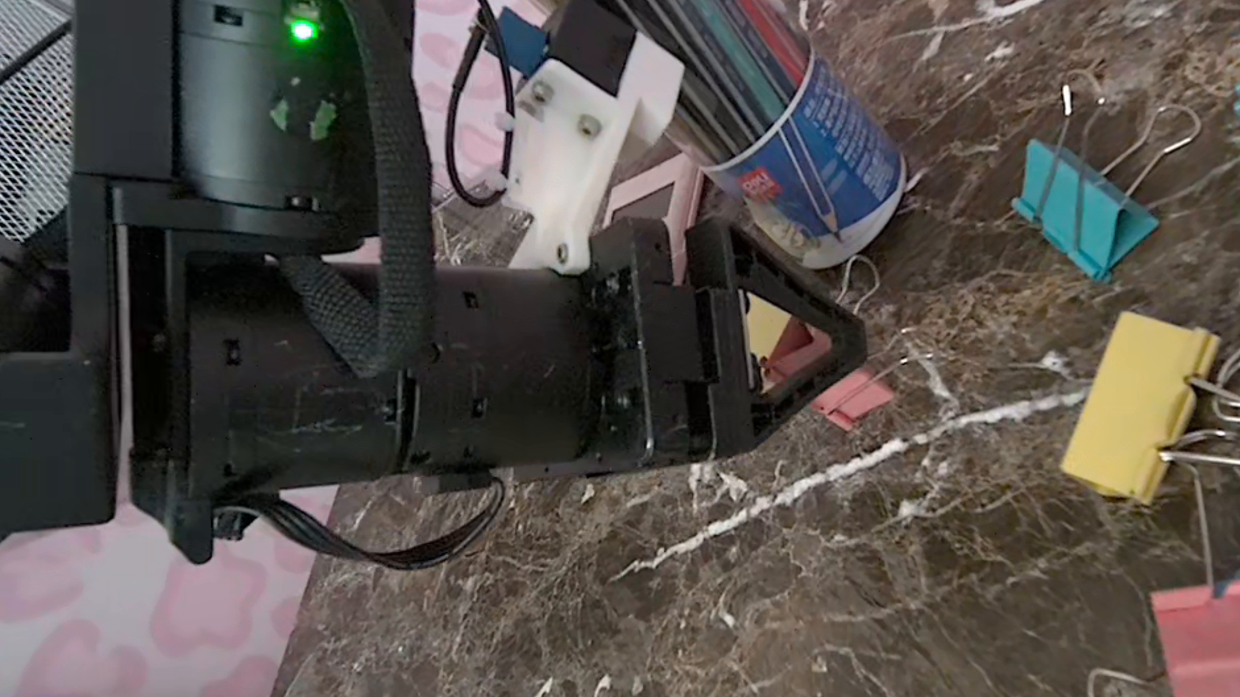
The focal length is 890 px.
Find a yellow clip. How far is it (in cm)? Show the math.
Position in the image: (1137, 407)
Edges: (1104, 492), (1171, 325)
Apparent size = sqrt((1171 - 1104)**2 + (492 - 325)**2) = 180 px
Physical size ~ 5.1 cm
Distance = focal length * physical size / apparent size = 890 * 5.1 / 180 = 25.2 cm
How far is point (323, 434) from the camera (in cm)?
21.4
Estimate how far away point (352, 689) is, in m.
0.59
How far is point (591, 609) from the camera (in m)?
0.44
